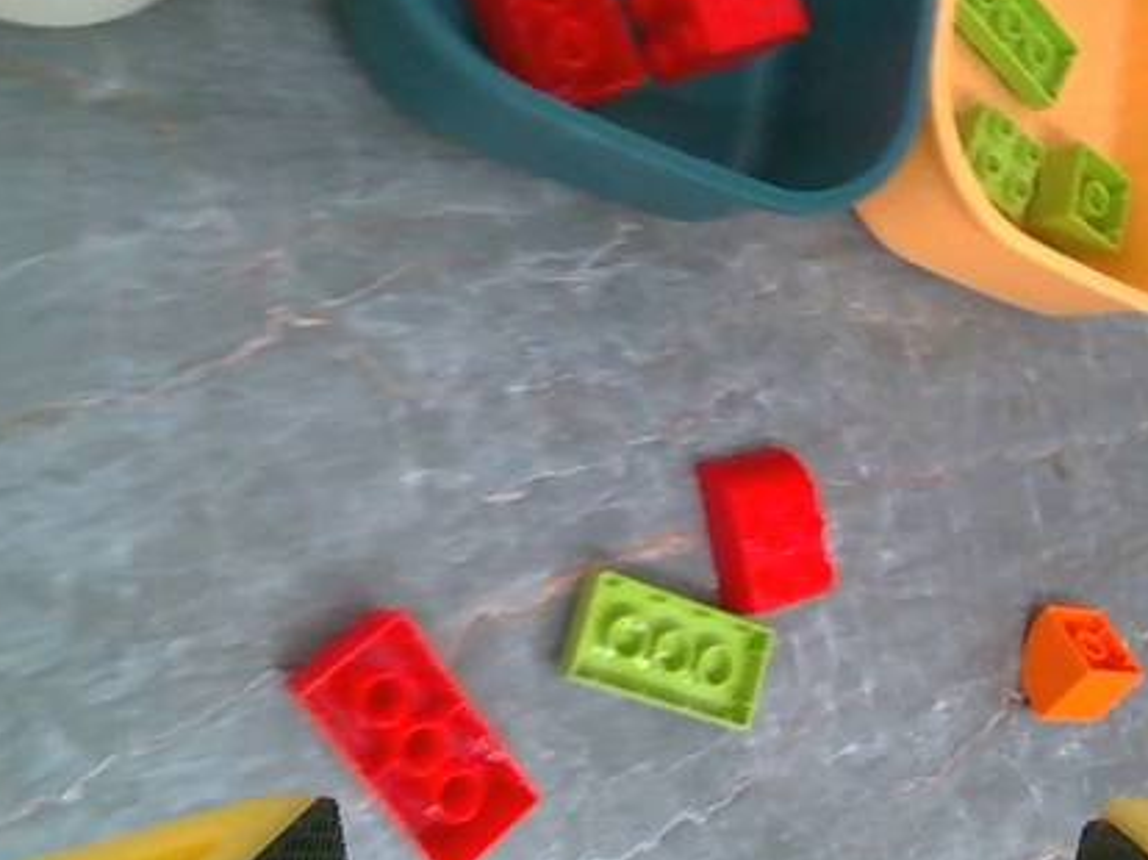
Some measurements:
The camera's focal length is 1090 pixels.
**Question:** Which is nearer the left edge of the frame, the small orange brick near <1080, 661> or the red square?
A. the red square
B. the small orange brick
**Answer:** A. the red square

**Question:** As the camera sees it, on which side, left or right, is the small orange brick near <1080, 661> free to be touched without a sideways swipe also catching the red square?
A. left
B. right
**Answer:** B. right

